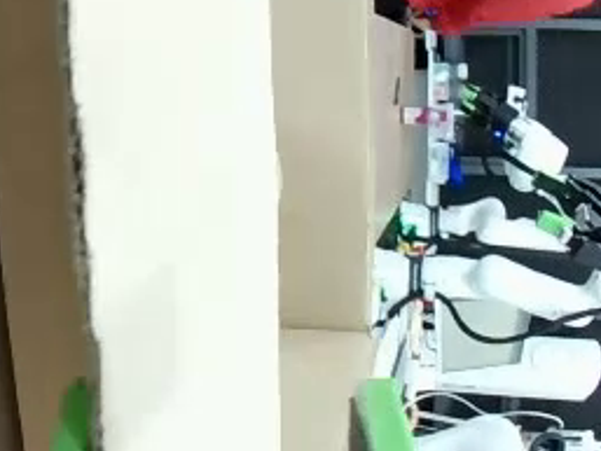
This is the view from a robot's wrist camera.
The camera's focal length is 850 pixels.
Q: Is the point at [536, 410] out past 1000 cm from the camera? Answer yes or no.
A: no
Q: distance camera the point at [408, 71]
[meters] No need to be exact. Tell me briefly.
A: Seen from the camera, the point at [408, 71] lies at a depth of 3.04 m.
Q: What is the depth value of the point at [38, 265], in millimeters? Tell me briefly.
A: In this image, the depth of the point at [38, 265] is roughly 263 mm.
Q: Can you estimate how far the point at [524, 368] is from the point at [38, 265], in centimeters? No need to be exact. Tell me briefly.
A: The distance from the point at [38, 265] to the point at [524, 368] is 458 cm.
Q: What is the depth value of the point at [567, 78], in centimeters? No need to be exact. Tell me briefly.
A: The point at [567, 78] has a depth from the camera of 509 cm.
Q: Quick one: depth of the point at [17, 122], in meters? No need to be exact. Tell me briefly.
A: The range from the camera to the point at [17, 122] is 0.25 m.
